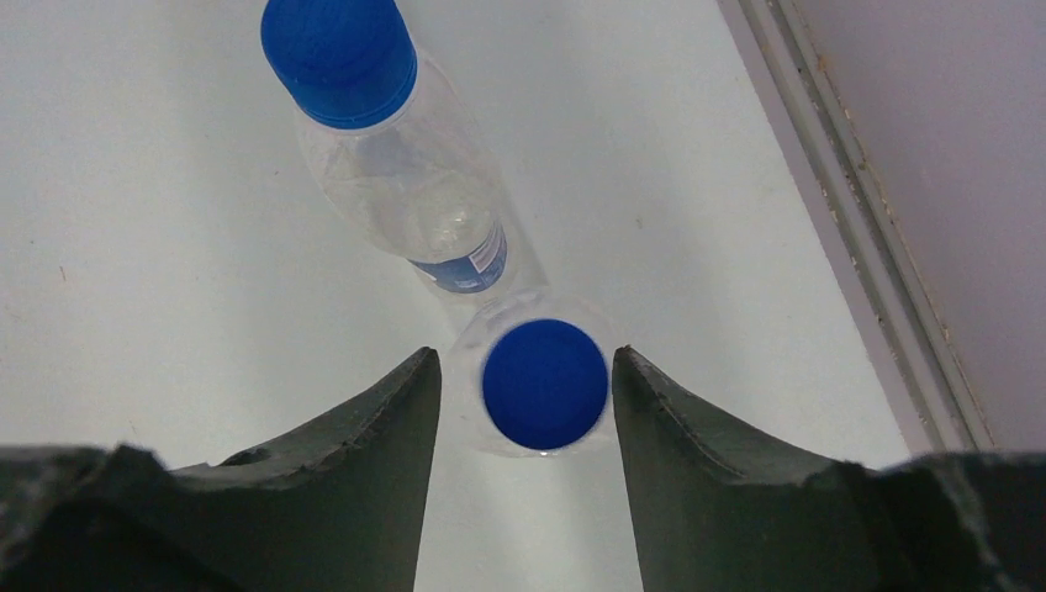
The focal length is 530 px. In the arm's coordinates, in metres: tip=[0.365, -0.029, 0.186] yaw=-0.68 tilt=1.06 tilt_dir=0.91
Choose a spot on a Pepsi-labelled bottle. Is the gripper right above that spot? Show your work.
Pepsi-labelled bottle: at (426, 204)
Where the gripper would land: (524, 360)
Gap right in the picture: about -0.030 m
Gap up in the picture: about 0.049 m
Picture right, in the arm's axes = (cos(yaw), sin(yaw)) = (cos(-0.68), sin(-0.68)) = (0.778, -0.629)
Picture up, in the arm's axes = (-sin(yaw), cos(yaw)) = (0.629, 0.778)
Move = gap right * picture right + gap up * picture up = -0.030 * (0.778, -0.629) + 0.049 * (0.629, 0.778) = (0.007, 0.057) m
Target = tip + move = (0.365, -0.029) + (0.007, 0.057) = (0.372, 0.028) m
Distance to move = sqrt(0.007^2 + 0.057^2) = 0.057 m
Lined up (within 0.02 m)? 0.057 >= 0.02, so no
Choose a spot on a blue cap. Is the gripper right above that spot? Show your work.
Blue cap: at (339, 56)
Where the gripper would land: (524, 360)
Gap right in the picture: about -0.035 m
Gap up in the picture: about 0.061 m
Picture right, in the arm's axes = (cos(yaw), sin(yaw)) = (cos(-0.68), sin(-0.68)) = (0.778, -0.629)
Picture up, in the arm's axes = (-sin(yaw), cos(yaw)) = (0.629, 0.778)
Move = gap right * picture right + gap up * picture up = -0.035 * (0.778, -0.629) + 0.061 * (0.629, 0.778) = (0.011, 0.069) m
Target = tip + move = (0.365, -0.029) + (0.011, 0.069) = (0.376, 0.040) m
Distance to move = sqrt(0.011^2 + 0.069^2) = 0.070 m
Lined up (within 0.02 m)? 0.070 >= 0.02, so no
